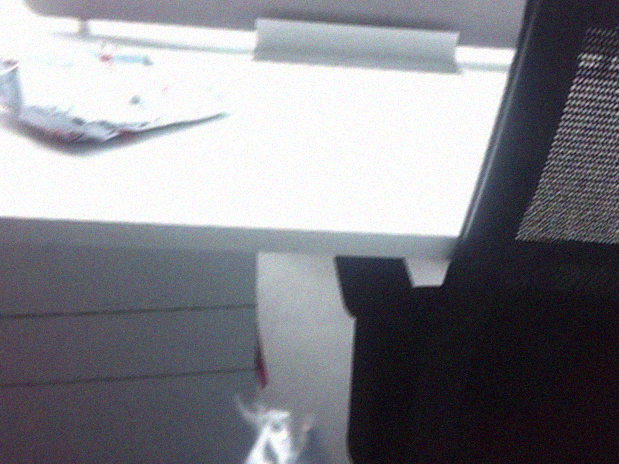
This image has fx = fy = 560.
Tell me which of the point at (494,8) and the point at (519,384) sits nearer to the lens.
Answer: The point at (519,384).
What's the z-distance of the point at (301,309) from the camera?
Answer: 158.2 cm.
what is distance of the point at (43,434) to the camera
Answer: 97.2 cm.
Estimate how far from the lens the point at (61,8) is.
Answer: 109.6 cm.
